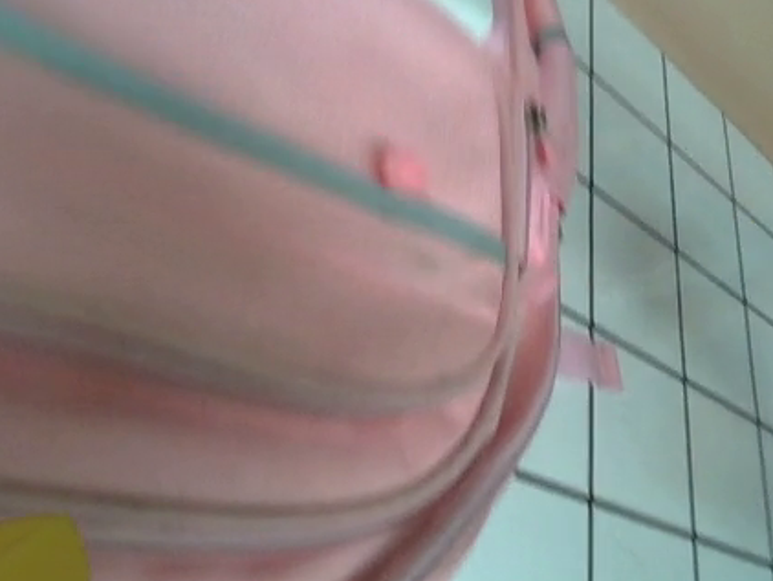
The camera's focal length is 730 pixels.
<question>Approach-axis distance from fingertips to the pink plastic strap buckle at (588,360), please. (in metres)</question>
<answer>0.279 metres</answer>
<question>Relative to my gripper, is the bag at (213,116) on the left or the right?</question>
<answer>Left</answer>
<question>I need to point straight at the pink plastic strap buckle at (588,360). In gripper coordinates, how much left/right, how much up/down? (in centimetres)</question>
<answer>Right by 8.5 centimetres, down by 14.6 centimetres</answer>
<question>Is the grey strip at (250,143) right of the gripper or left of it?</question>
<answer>Left</answer>
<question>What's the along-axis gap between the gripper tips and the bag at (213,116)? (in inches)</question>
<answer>3.9 inches</answer>
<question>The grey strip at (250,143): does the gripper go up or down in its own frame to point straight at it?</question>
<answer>Up</answer>
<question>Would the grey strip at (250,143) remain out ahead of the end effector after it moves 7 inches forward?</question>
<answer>No</answer>
